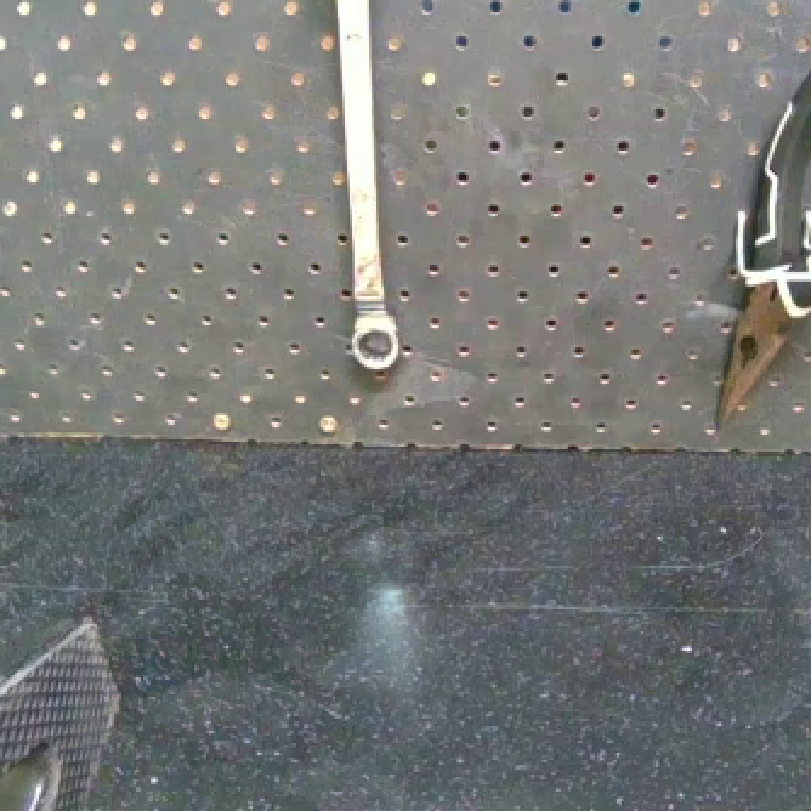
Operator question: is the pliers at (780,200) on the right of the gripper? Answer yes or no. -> Yes.
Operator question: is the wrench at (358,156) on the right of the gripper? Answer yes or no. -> No.
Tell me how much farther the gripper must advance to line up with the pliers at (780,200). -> 25.5 centimeters.
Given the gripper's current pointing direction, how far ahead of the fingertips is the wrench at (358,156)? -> 24.6 centimeters.
